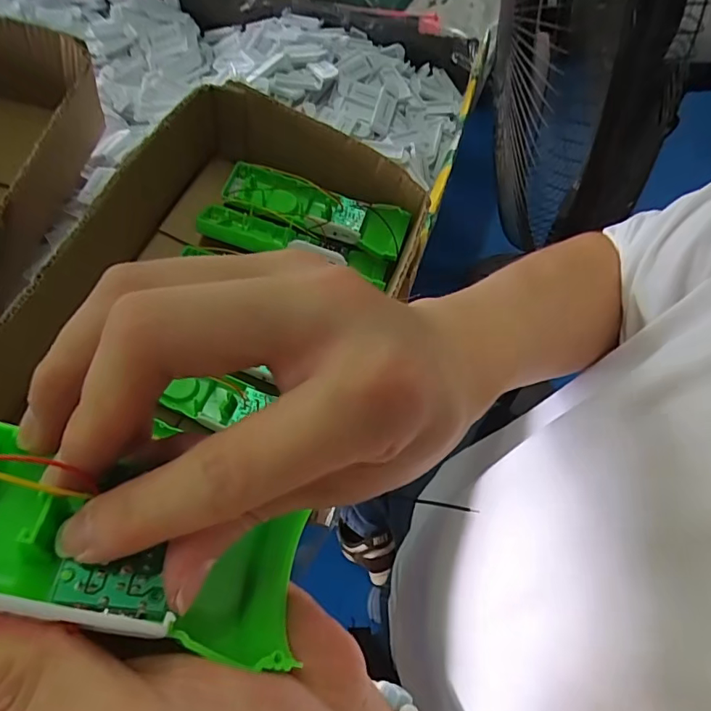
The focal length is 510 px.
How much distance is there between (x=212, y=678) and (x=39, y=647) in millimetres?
39

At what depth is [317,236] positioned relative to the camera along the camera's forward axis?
0.43 metres

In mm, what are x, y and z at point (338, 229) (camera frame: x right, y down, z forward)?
(-14, -106, 426)

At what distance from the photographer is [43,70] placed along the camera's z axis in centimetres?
44.9

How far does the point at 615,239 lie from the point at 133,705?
1.066ft

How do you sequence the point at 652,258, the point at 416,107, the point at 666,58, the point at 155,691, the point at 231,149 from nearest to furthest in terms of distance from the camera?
the point at 155,691 < the point at 652,258 < the point at 666,58 < the point at 231,149 < the point at 416,107

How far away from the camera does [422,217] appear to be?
1.343ft

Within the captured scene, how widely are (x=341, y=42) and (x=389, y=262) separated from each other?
30.6 centimetres

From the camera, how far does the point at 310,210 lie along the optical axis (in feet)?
1.50

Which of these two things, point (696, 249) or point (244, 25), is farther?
point (244, 25)

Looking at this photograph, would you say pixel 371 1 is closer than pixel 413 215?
No

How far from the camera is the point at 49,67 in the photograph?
446 mm

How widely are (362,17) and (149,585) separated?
25.45 inches

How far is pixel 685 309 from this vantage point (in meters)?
0.25

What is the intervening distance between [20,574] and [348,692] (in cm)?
9.6

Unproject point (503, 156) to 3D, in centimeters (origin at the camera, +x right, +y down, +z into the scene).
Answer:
(13.2, -17.7, 45.0)

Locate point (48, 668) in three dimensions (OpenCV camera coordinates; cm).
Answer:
(-6.7, 6.8, 11.0)

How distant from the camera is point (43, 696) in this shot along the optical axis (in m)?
0.11

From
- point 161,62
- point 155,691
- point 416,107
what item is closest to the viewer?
point 155,691

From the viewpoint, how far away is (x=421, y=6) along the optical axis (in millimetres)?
736

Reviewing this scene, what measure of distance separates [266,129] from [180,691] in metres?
0.41

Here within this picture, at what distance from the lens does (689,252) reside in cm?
25.3

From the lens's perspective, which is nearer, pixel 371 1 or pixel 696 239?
pixel 696 239
